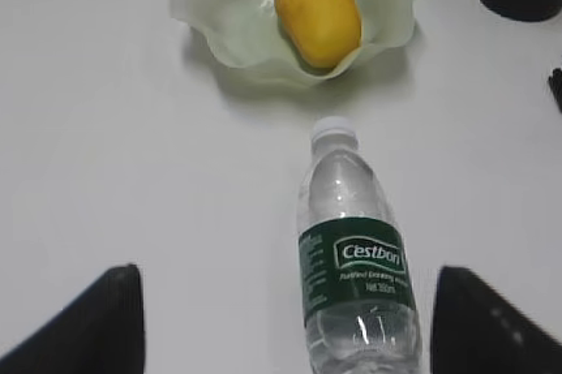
### Swiping the bottle at column 359, row 308 toward the gripper: right or left, from the camera's view? Format: JSON
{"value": "left"}

### In pixel coordinates with the origin at the top-left and y increasing downward, which has the larger y value: the bottle at column 359, row 308 or the mango? Format: JSON
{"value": "the bottle"}

